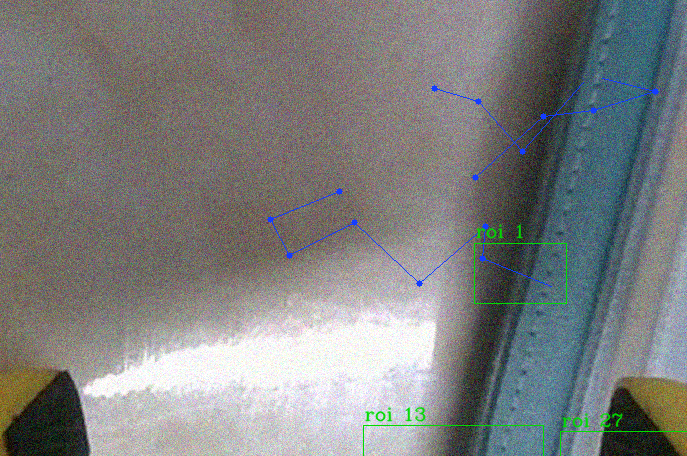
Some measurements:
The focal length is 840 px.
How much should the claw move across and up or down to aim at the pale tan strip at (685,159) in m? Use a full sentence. In the wrist camera view, aligning the jaws with the pale tan strip at (685,159) takes a move of 0.051 metres right and 0.011 metres up.
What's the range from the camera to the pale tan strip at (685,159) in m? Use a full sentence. The pale tan strip at (685,159) appears at a camera distance of 0.124 metres.
